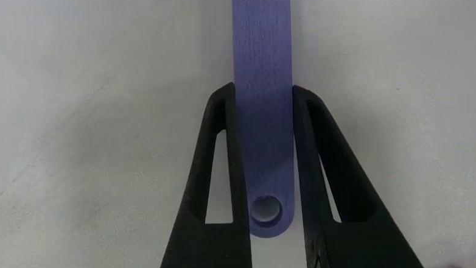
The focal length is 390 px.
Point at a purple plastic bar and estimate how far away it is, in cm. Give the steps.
Location: (260, 10)
Edges: (236, 95), (292, 94)
Span in the image = √((292 − 236)² + (95 − 94)²) = 56 px
True span ≈ 1.7 cm
Depth = focal length × true span / span in the image = 390 × 1.7 / 56 = 11.8 cm
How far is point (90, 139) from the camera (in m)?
0.130
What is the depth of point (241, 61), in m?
0.122
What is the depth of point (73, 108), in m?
0.130
